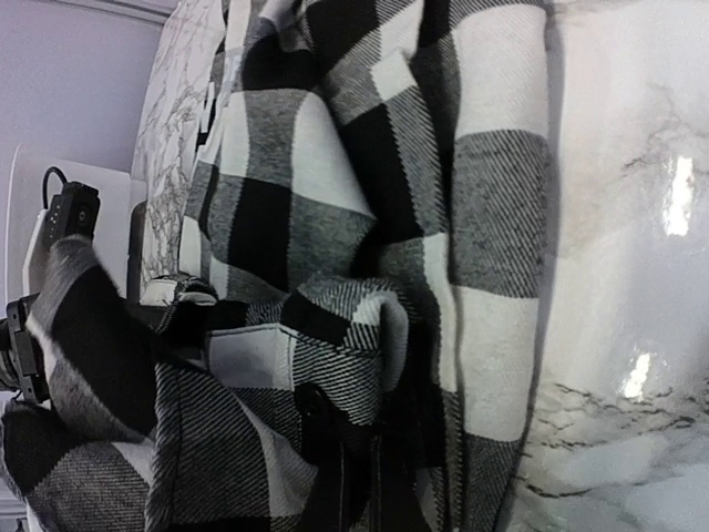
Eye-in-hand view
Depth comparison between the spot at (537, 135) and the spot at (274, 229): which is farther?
the spot at (274, 229)
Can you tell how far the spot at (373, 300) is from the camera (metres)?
around 0.092 m
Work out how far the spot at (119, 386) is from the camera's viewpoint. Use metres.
around 0.101 m
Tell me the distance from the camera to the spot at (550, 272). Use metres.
around 0.085 m
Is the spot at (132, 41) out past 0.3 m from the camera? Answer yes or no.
yes
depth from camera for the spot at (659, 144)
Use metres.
around 0.063 m
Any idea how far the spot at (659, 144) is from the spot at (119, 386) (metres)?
around 0.161 m
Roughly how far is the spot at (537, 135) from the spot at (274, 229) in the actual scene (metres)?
around 0.092 m
